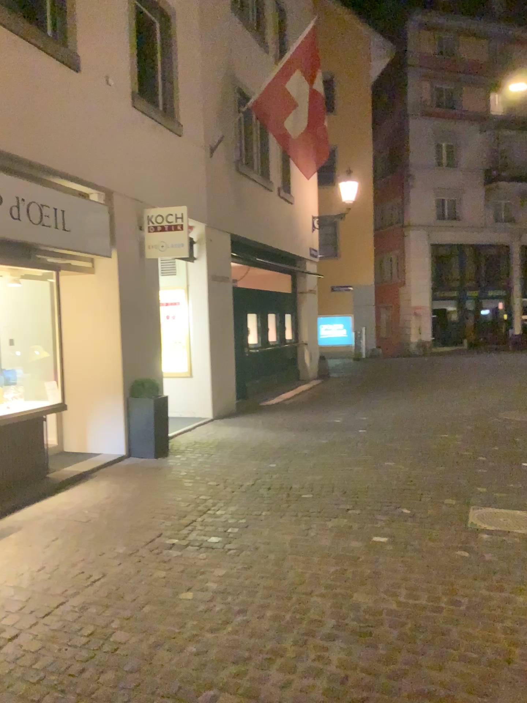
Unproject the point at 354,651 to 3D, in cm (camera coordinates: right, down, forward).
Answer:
(43, 143, 271)

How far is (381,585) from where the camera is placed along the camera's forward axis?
10.9ft

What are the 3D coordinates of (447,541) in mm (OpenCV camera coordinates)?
(1239, 1320, 3904)

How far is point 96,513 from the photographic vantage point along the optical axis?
4.84 metres

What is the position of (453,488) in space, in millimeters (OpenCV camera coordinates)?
(1628, 1238, 4980)

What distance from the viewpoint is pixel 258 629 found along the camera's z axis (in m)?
2.95

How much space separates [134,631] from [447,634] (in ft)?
5.15

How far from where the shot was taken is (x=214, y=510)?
482 cm

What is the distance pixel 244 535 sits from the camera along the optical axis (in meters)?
4.24

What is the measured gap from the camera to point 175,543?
416 cm

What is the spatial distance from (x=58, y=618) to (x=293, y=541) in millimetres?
1603

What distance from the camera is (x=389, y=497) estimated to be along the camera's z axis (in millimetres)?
4871

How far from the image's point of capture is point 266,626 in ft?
9.76

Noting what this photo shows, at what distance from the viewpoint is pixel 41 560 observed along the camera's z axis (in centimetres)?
397
